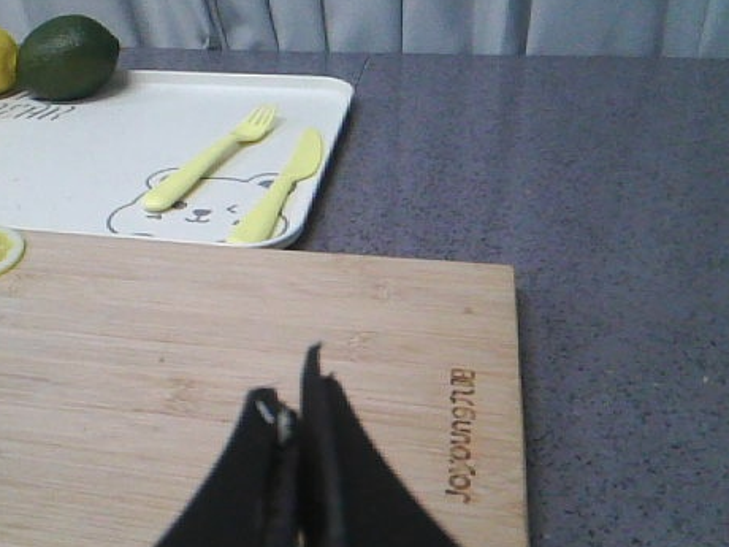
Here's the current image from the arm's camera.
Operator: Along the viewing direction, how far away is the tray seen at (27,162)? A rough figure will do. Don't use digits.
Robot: five hundred sixty-eight millimetres
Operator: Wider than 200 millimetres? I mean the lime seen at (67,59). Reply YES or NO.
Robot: NO
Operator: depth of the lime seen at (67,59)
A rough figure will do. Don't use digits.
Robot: six hundred thirty-two millimetres
